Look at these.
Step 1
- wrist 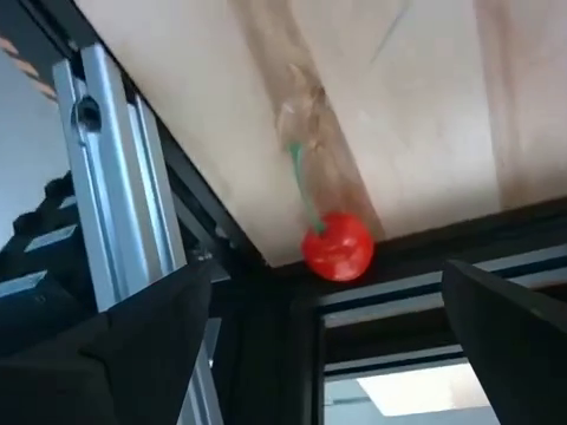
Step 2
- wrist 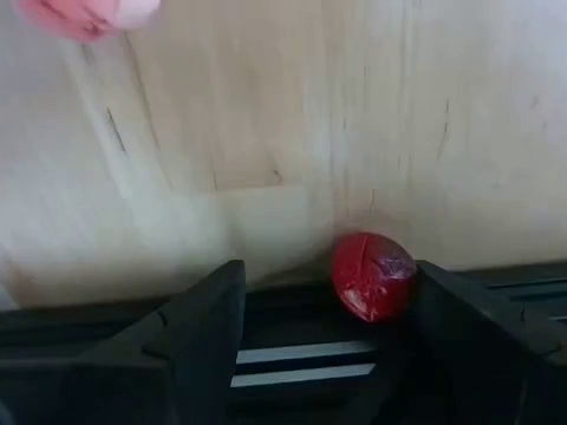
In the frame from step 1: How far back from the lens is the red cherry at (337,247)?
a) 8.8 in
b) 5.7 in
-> b)
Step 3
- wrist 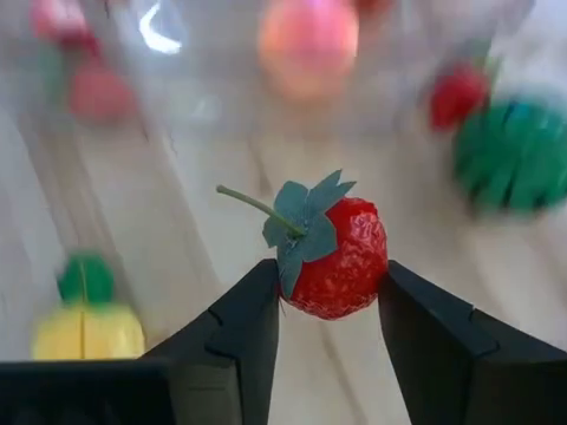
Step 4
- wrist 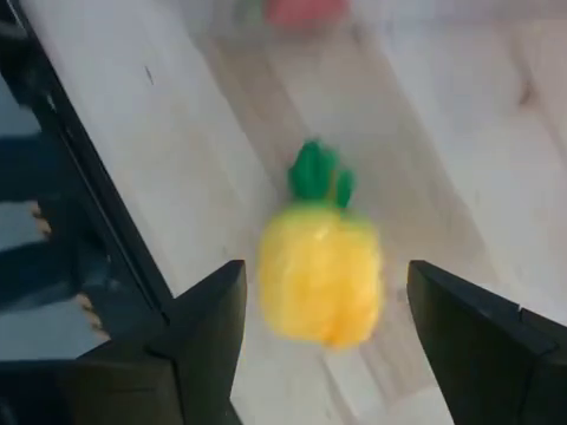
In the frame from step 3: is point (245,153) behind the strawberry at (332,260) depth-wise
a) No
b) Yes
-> b)
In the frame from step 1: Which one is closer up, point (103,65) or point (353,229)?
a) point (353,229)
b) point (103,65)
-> b)
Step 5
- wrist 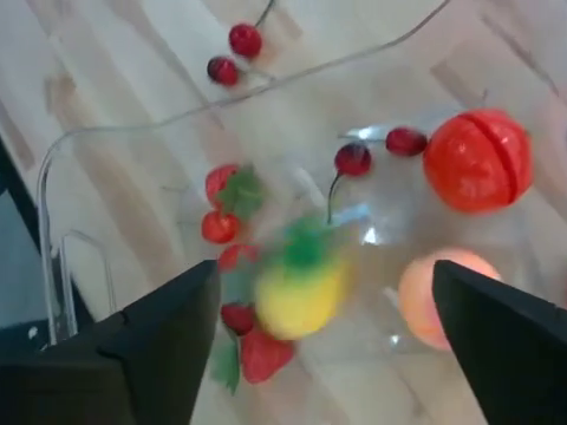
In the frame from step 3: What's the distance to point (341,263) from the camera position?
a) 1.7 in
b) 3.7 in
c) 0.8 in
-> b)
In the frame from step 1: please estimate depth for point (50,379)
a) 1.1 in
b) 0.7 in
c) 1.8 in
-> c)
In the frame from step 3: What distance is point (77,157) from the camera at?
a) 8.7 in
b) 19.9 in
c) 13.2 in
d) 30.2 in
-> a)
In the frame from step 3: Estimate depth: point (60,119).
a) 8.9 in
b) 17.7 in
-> a)
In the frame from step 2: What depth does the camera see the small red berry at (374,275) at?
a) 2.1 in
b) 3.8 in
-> b)
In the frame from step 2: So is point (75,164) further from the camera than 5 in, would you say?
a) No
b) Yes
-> a)
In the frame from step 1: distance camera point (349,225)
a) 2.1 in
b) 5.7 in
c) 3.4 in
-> b)
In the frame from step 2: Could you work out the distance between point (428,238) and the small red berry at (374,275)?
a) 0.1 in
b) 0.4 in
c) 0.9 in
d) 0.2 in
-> c)
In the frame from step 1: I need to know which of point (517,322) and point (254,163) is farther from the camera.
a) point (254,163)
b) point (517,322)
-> a)
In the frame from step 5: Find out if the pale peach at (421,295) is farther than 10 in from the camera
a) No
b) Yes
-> a)
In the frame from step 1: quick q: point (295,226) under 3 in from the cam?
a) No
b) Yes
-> a)
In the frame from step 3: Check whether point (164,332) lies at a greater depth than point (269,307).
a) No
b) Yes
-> b)
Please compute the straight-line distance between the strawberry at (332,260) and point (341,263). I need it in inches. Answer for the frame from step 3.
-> 0.1 in.
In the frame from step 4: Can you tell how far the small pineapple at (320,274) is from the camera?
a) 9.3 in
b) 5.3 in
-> b)
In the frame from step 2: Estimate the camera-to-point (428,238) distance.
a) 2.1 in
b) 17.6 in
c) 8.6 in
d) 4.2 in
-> d)
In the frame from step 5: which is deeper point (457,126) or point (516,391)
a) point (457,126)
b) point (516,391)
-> a)
